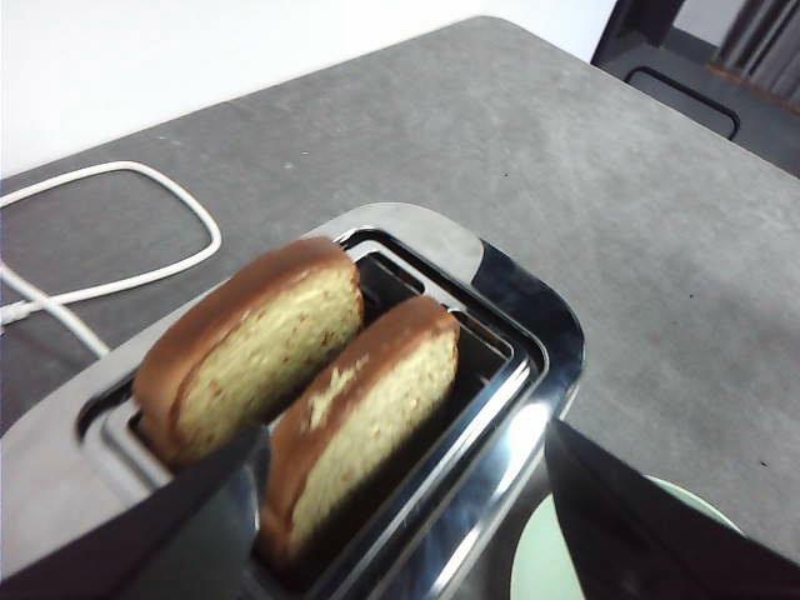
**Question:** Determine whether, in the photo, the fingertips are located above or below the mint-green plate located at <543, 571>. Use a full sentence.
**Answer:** The fingertips appear above the mint-green plate located at <543, 571> in the photo.

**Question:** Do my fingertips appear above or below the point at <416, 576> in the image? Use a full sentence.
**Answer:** In the image, the fingertips are above the point at <416, 576>.

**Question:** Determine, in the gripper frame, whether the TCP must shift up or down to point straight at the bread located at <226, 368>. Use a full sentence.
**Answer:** In the gripper's frame, the vertical direction toward the bread located at <226, 368> is down.

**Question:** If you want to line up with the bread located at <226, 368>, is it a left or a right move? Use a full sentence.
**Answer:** In the photo, the bread located at <226, 368> is found to the left of the gripper.

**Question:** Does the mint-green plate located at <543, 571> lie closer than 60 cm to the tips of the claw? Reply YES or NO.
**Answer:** YES

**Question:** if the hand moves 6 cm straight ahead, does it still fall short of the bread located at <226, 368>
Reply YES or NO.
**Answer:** YES

